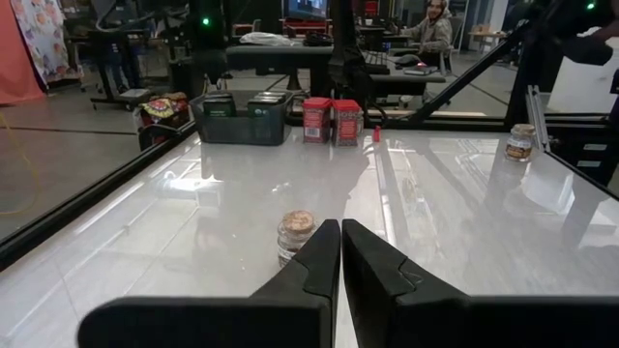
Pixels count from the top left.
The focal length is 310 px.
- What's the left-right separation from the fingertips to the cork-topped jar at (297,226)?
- 0.024 metres left
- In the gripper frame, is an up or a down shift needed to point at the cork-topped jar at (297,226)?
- down
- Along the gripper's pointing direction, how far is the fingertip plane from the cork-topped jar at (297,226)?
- 0.153 metres
